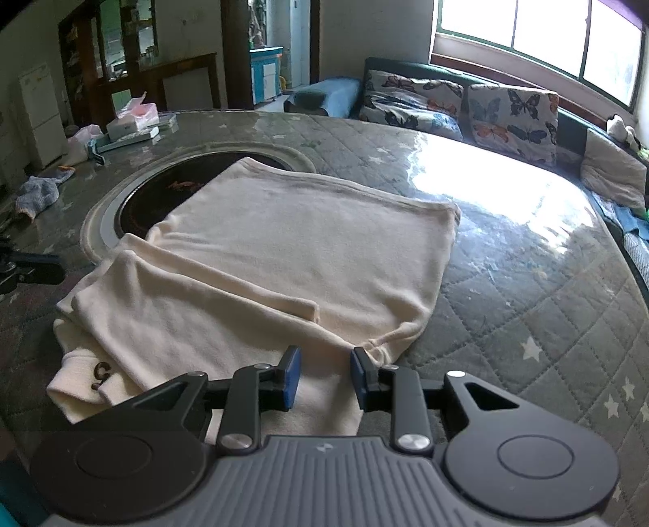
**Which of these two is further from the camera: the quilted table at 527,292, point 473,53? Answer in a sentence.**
Of the quilted table at 527,292 and point 473,53, the one sitting further away is point 473,53.

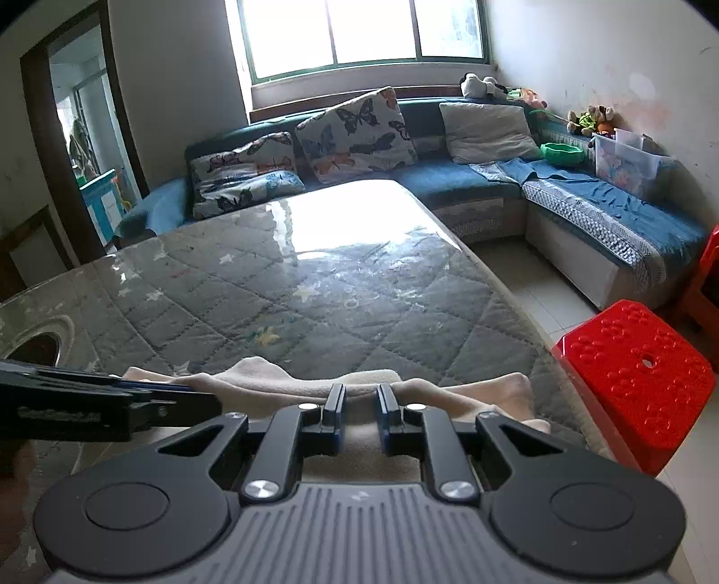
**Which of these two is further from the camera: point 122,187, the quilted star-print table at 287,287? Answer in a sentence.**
Of point 122,187 and the quilted star-print table at 287,287, the one sitting further away is point 122,187.

